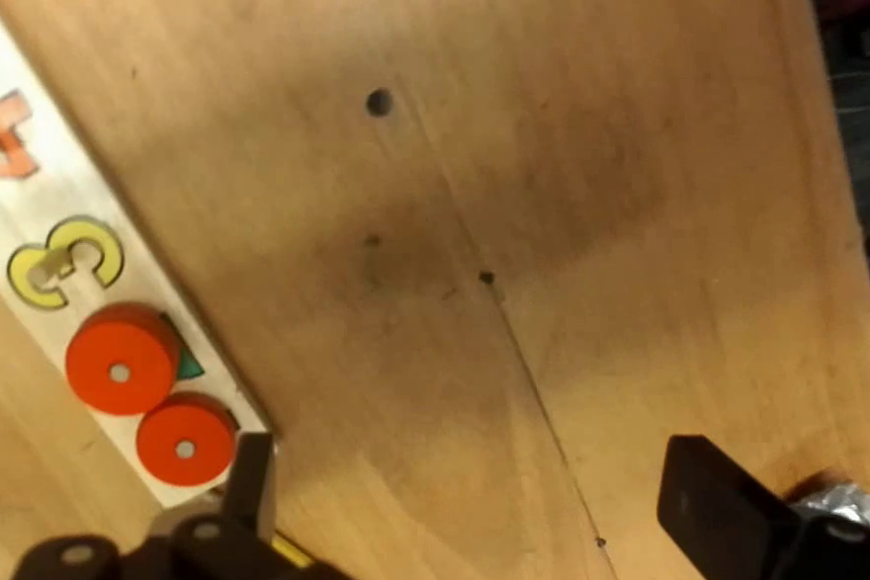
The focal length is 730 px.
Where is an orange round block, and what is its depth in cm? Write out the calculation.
Location: (188, 426)
Opposite edges: (149, 470), (226, 411)
Span in pixels = √((226 − 149)² + (470 − 411)²) = 97 px
True span ≈ 3.7 cm
Distance from the camera = focal length × true span ÷ span in pixels = 730 × 3.7 ÷ 97 = 27.8 cm
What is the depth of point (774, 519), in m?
0.12
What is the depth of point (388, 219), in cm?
26.9
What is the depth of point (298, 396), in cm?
29.2
